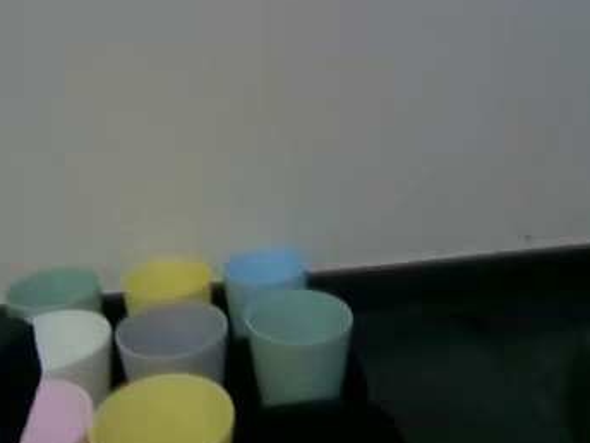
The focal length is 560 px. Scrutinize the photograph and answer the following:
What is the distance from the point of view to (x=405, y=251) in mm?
563

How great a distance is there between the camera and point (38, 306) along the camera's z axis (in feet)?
1.464

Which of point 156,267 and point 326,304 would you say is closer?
point 326,304

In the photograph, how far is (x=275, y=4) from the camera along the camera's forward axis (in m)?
0.462

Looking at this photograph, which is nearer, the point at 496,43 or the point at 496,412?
the point at 496,412

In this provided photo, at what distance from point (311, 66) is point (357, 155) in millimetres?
94

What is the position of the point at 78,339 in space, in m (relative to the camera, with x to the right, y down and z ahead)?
(-0.149, 0.080, 0.381)

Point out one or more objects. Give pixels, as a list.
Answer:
- pink cup [54,436]

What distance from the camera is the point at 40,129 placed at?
45.2cm

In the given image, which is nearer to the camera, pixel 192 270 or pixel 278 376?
pixel 278 376

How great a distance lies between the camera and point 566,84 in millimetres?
549

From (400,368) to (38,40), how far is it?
400mm

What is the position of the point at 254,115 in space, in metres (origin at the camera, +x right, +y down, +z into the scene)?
(-0.036, -0.094, 0.487)

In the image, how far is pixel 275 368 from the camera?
37.0 centimetres

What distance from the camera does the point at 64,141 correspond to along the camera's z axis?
459mm

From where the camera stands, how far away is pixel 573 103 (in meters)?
0.557

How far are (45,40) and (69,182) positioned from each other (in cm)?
11.9

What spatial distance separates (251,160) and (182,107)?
3.03 inches
